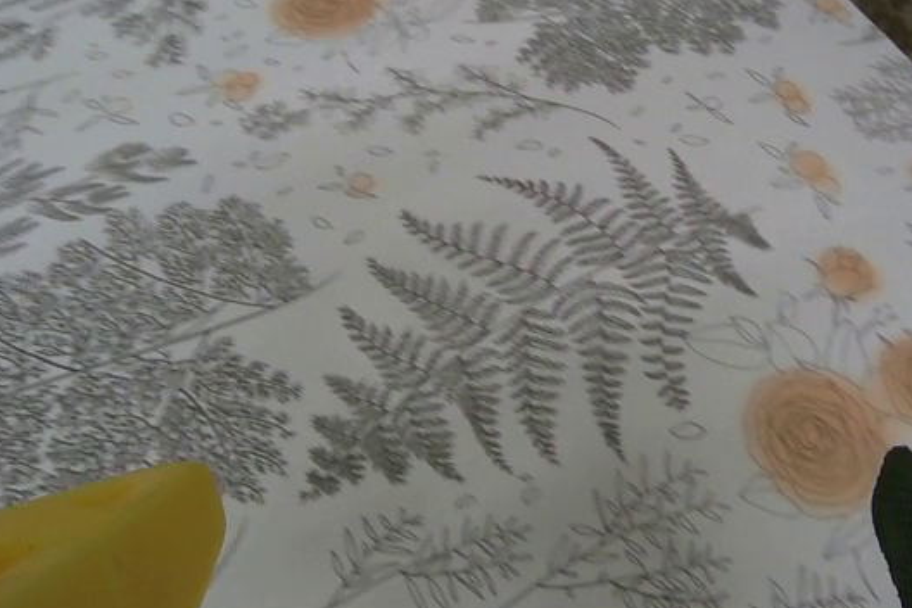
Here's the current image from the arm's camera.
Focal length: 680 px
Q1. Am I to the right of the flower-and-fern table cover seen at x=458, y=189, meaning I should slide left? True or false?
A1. True

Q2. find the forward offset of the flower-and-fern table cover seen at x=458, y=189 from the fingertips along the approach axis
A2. The flower-and-fern table cover seen at x=458, y=189: 0.14 meters.

